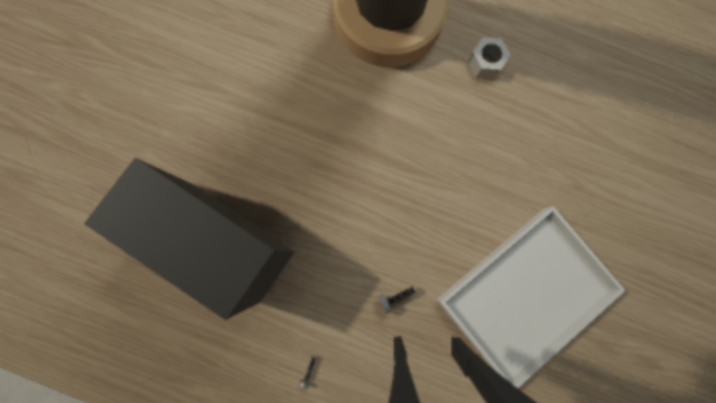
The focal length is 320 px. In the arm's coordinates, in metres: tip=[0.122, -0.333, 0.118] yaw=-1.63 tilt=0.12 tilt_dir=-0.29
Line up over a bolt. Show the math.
Bolt: pixel (395, 298)
Going straight down, the gripper lands at: (398, 311)
Gap right in the picture: about -0.003 m
Gap up in the picture: about 0.011 m
Picture right, in the arm's axes = (cos(yaw), sin(yaw)) = (cos(-1.63), sin(-1.63)) = (-0.059, -0.998)
Picture up, in the arm's axes = (-sin(yaw), cos(yaw)) = (0.998, -0.059)
Move = gap right * picture right + gap up * picture up = -0.003 * (-0.059, -0.998) + 0.011 * (0.998, -0.059) = (0.011, 0.002) m
Target = tip + move = (0.122, -0.333) + (0.011, 0.002) = (0.133, -0.331) m
Length of the move = sqrt(0.011^2 + 0.002^2) = 0.011 m
Lined up before moving (within 0.02 m)? 0.011 < 0.02, so yes
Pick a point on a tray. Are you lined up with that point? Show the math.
Tray: pixel (530, 296)
Going straight down, the gripper lands at: (398, 311)
Gap right in the picture: about 0.100 m
Gap up in the picture: about 0.013 m
Picture right, in the arm's axes = (cos(yaw), sin(yaw)) = (cos(-1.63), sin(-1.63)) = (-0.059, -0.998)
Picture up, in the arm's axes = (-sin(yaw), cos(yaw)) = (0.998, -0.059)
Move = gap right * picture right + gap up * picture up = 0.100 * (-0.059, -0.998) + 0.013 * (0.998, -0.059) = (0.007, -0.101) m
Target = tip + move = (0.122, -0.333) + (0.007, -0.101) = (0.129, -0.434) m
Length of the move = sqrt(0.007^2 + (-0.101)^2) = 0.101 m
Lined up (within 0.02 m)? 0.101 >= 0.02, so no
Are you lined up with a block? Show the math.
Block: pixel (190, 239)
Going straight down, the gripper lands at: (398, 311)
Gap right in the picture: about -0.124 m
Gap up in the picture: about 0.049 m
Picture right, in the arm's axes = (cos(yaw), sin(yaw)) = (cos(-1.63), sin(-1.63)) = (-0.059, -0.998)
Picture up, in the arm's axes = (-sin(yaw), cos(yaw)) = (0.998, -0.059)
Move = gap right * picture right + gap up * picture up = -0.124 * (-0.059, -0.998) + 0.049 * (0.998, -0.059) = (0.056, 0.121) m
Target = tip + move = (0.122, -0.333) + (0.056, 0.121) = (0.178, -0.212) m
Length of the move = sqrt(0.056^2 + 0.121^2) = 0.133 m
Lined up (within 0.02 m)? 0.133 >= 0.02, so no
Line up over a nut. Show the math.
Nut: pixel (491, 50)
Going straight down, the gripper lands at: (398, 311)
Gap right in the picture: about 0.075 m
Gap up in the picture: about 0.208 m
Picture right, in the arm's axes = (cos(yaw), sin(yaw)) = (cos(-1.63), sin(-1.63)) = (-0.059, -0.998)
Picture up, in the arm's axes = (-sin(yaw), cos(yaw)) = (0.998, -0.059)
Move = gap right * picture right + gap up * picture up = 0.075 * (-0.059, -0.998) + 0.208 * (0.998, -0.059) = (0.203, -0.087) m
Target = tip + move = (0.122, -0.333) + (0.203, -0.087) = (0.325, -0.420) m
Length of the move = sqrt(0.203^2 + (-0.087)^2) = 0.221 m
Lined up before moving (within 0.02 m)? 0.221 >= 0.02, so no
